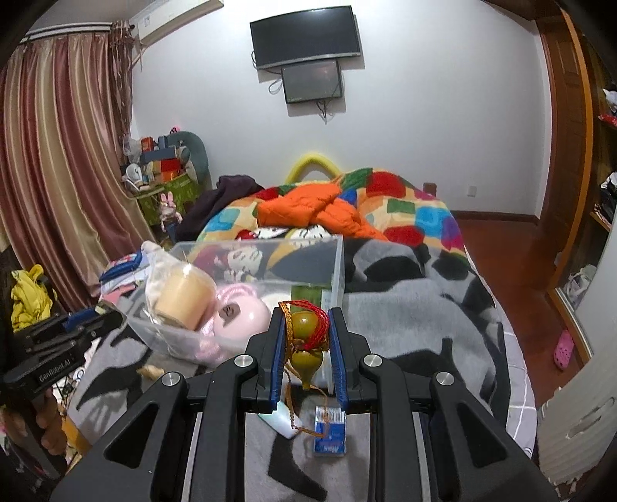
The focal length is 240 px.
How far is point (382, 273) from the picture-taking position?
1.428 ft

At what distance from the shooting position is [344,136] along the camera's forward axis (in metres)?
1.536

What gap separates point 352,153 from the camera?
1597 millimetres

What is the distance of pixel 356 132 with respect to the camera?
1.501 metres

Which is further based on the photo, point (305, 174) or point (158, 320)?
point (305, 174)

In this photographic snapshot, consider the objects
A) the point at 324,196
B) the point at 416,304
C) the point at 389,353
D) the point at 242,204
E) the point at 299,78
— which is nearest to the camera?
the point at 389,353

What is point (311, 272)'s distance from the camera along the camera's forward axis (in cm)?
32.0

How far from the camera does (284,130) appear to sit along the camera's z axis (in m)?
1.574

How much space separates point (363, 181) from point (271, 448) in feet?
2.942

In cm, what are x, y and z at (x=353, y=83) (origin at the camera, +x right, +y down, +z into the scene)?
(33.7, -118.1, 128.9)

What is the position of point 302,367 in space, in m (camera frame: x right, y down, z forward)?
(-0.001, 0.052, 0.104)

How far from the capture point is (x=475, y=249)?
1.324 m

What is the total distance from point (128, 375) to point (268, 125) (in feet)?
5.748

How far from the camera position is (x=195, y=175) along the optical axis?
1.648 m

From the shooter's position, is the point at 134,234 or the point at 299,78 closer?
the point at 299,78

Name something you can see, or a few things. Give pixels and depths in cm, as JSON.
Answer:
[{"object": "olive gourd charm", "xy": [305, 348], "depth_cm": 10.6}, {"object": "tube", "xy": [284, 421], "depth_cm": 17.2}, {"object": "cup", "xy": [185, 297], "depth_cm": 23.3}, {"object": "blue box", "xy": [330, 433], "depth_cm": 16.2}, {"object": "blanket", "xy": [405, 317], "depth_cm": 25.4}, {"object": "bin", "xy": [336, 267], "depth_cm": 23.6}]

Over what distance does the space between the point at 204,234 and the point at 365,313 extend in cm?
72.7

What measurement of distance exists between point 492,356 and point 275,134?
178.5cm
